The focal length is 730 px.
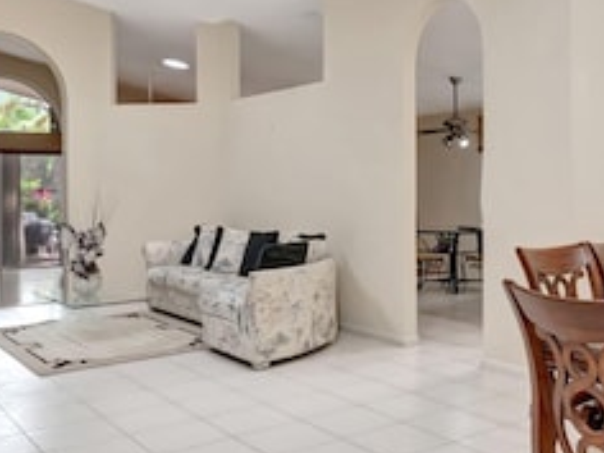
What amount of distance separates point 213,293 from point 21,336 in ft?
6.27

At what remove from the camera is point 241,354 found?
17.6 feet

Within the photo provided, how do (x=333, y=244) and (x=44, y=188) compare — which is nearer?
(x=333, y=244)

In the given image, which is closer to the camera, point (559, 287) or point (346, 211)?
point (559, 287)

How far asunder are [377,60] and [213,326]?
2.47 m

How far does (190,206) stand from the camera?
28.6 ft

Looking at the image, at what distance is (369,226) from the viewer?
6.06m

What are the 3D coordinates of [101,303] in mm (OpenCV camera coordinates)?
(-2142, 832, 8579)

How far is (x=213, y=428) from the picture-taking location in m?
4.06

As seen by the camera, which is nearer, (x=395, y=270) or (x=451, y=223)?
(x=395, y=270)

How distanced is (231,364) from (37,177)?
10434 mm

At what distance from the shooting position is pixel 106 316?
7701 millimetres

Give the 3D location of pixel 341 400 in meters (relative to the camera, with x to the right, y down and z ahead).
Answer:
(0.27, 1.04, 4.44)

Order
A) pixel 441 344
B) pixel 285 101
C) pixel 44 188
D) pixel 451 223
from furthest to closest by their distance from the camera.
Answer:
1. pixel 44 188
2. pixel 451 223
3. pixel 285 101
4. pixel 441 344

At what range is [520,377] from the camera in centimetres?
464

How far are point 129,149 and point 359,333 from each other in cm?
388

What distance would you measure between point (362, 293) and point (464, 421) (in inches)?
94.0

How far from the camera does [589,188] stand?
4238 millimetres

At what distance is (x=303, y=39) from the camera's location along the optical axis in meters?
8.75

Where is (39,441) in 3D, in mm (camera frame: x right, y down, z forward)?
(-1283, 1079, 4003)

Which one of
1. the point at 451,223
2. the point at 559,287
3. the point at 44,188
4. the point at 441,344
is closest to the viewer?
the point at 559,287

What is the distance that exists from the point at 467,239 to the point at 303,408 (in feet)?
25.1

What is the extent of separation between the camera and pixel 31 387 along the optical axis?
5.07m
